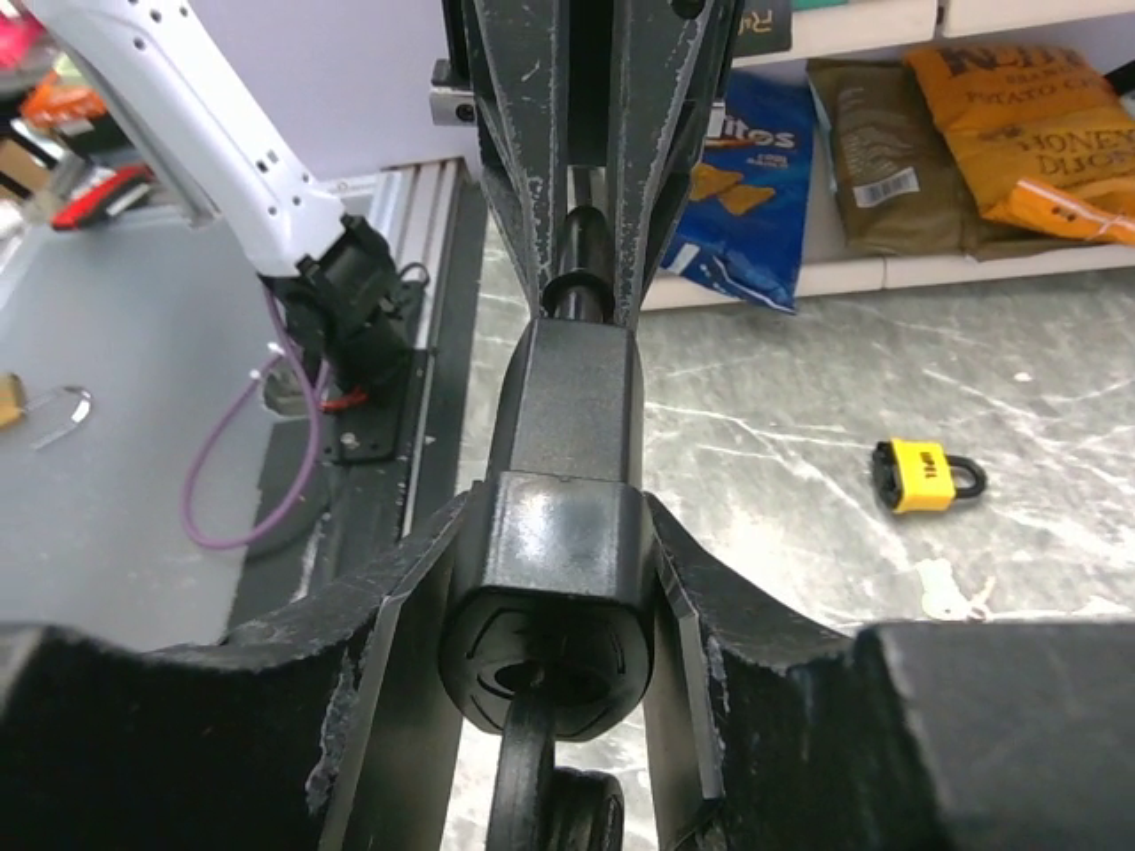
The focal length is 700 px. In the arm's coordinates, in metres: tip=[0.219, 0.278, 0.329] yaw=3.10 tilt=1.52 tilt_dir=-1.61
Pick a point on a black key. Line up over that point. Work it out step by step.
Black key: at (520, 780)
Spot straight below the gripper: (555, 508)
Offset right in the image ≈ 0.004 m
Offset up in the image ≈ -0.060 m
Image right, in the arm's axes = (cos(yaw), sin(yaw)) = (cos(3.10), sin(3.10)) = (-0.999, 0.042)
Image up, in the arm's axes = (-sin(yaw), cos(yaw)) = (-0.042, -0.999)
Move = offset right × image right + offset up × image up = 0.004 × (-0.999, 0.042) + (-0.060) × (-0.042, -0.999) = (-0.001, 0.060) m
Goal = tip + move = (0.219, 0.278) + (-0.001, 0.060) = (0.218, 0.338) m
Length of the move = √((-0.001)² + 0.060²) = 0.060 m
Lined up before moving (within 0.02 m)? 0.060 ≥ 0.02, so no
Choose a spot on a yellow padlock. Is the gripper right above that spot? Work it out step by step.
Yellow padlock: at (926, 476)
Spot straight below the gripper: (555, 508)
Offset right in the image ≈ 0.191 m
Offset up in the image ≈ 0.169 m
Image right, in the arm's axes = (cos(yaw), sin(yaw)) = (cos(3.10), sin(3.10)) = (-0.999, 0.042)
Image up, in the arm's axes = (-sin(yaw), cos(yaw)) = (-0.042, -0.999)
Move = offset right × image right + offset up × image up = 0.191 × (-0.999, 0.042) + 0.169 × (-0.042, -0.999) = (-0.198, -0.161) m
Goal = tip + move = (0.219, 0.278) + (-0.198, -0.161) = (0.021, 0.117) m
Length of the move = √((-0.198)² + (-0.161)²) = 0.255 m
Lined up (within 0.02 m)? 0.255 ≥ 0.02, so no
